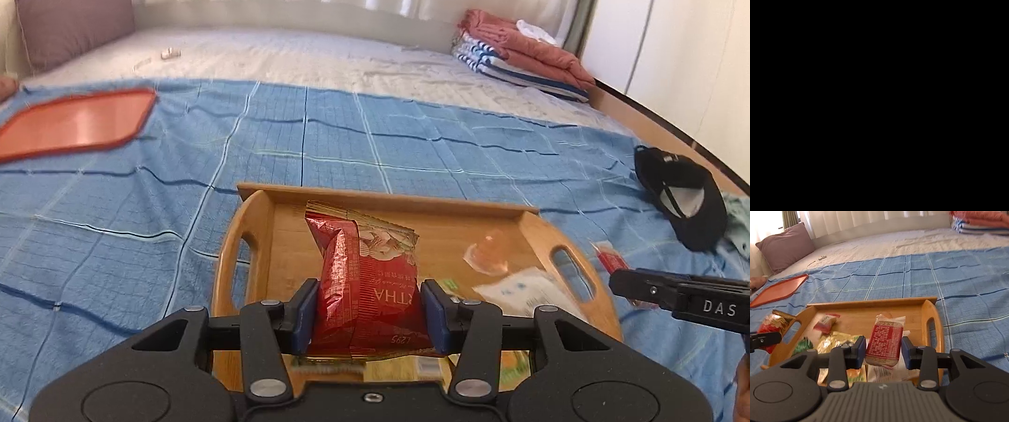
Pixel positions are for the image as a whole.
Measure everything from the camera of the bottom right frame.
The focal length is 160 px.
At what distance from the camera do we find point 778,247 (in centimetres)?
113.9

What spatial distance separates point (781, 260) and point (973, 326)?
1538 mm

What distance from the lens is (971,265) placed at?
1.629 feet

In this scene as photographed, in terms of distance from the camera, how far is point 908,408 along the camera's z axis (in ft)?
0.153

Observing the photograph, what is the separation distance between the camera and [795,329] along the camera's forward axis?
1.258 ft

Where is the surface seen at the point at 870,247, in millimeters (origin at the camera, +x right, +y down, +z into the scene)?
(-63, -487, 1037)

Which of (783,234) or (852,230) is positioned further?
(852,230)

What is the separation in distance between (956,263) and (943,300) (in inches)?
11.05

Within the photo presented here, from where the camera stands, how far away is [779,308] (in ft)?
1.775

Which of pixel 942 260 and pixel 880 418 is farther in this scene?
pixel 942 260

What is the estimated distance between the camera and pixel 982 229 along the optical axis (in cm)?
86.6

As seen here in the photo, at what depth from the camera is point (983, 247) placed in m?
0.669

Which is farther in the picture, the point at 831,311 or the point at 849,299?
the point at 849,299

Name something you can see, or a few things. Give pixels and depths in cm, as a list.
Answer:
- wooden tray (870, 302): 40.3 cm
- red label (885, 342): 14.0 cm
- purple pillow (785, 245): 119.9 cm

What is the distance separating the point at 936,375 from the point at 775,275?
145.1 centimetres

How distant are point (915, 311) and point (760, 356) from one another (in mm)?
431

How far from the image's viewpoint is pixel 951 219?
120.5 centimetres

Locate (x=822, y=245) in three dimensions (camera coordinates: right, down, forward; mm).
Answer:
(-681, -818, 1607)
